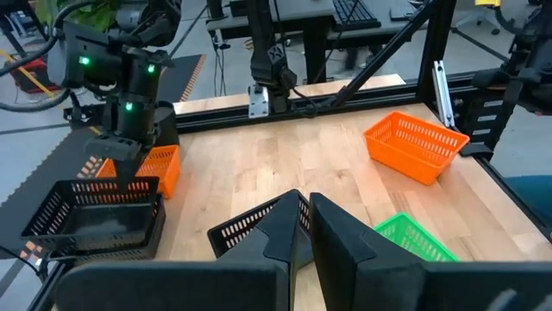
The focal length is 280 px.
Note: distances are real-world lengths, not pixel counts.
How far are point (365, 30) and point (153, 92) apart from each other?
2.751ft

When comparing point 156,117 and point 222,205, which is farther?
point 156,117

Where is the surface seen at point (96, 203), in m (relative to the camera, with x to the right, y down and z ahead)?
(-0.346, 0.086, 0.526)

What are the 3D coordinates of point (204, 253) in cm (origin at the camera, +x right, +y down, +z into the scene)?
(-11.9, 15.3, 44.9)

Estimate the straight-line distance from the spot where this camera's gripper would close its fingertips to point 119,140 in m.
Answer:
0.353

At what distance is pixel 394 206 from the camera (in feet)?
1.560

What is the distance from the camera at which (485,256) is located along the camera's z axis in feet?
1.284

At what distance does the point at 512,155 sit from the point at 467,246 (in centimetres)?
178.3

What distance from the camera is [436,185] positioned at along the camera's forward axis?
49.9 centimetres

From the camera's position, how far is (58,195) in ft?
1.625

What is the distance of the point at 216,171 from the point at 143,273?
57.7 cm

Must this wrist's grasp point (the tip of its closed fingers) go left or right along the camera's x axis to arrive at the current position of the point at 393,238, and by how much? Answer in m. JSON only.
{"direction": "right", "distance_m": 0.159}

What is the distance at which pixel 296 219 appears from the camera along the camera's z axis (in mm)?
81

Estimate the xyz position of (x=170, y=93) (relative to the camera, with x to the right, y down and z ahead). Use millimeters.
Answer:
(-1146, -684, 2956)

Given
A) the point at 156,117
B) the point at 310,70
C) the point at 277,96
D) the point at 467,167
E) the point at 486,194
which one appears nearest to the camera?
the point at 486,194

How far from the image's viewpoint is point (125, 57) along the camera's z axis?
367mm

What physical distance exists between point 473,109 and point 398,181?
0.392 meters

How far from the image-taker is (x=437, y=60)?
65.1 centimetres

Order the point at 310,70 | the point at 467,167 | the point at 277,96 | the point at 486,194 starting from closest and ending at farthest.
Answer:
the point at 486,194 → the point at 467,167 → the point at 277,96 → the point at 310,70

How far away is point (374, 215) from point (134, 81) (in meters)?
0.420

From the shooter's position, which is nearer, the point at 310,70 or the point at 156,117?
the point at 156,117

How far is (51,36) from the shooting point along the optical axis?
332mm

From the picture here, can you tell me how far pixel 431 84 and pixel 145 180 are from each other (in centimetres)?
67.7

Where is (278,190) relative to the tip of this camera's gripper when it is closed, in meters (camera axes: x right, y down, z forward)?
(-0.010, 0.043, 0.429)

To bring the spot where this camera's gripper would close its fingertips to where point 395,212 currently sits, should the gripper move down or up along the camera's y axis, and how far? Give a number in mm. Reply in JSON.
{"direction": "down", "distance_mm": 71}

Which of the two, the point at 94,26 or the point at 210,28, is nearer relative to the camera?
the point at 94,26

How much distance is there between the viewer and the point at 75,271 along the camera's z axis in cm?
3.6
